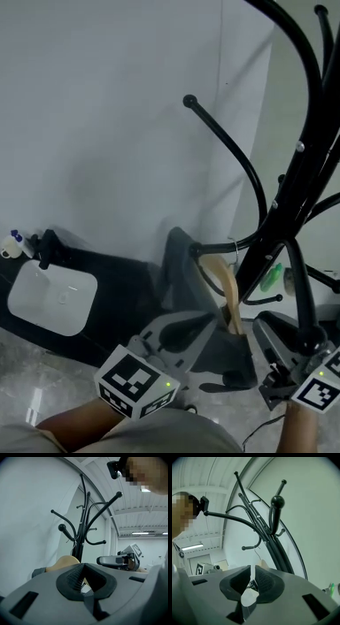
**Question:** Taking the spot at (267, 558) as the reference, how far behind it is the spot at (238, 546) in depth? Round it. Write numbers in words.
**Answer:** Fifty-one centimetres.

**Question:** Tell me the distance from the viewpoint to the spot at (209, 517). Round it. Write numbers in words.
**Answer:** One hundred fourteen centimetres.

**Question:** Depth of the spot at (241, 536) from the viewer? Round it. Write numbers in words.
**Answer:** Ninety-one centimetres.

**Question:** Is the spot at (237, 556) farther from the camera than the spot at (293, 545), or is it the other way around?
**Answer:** The spot at (237, 556).

